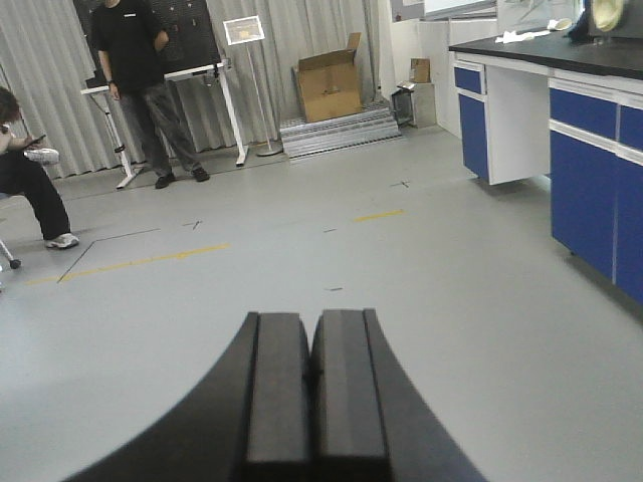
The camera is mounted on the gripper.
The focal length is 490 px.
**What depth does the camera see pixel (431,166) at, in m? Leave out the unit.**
3.297

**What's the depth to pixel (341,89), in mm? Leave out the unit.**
4236

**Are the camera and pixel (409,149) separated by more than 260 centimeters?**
yes

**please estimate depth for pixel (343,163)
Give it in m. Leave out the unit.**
3.745

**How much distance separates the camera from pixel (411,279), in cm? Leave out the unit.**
197.5

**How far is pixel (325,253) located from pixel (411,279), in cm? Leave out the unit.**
50.2

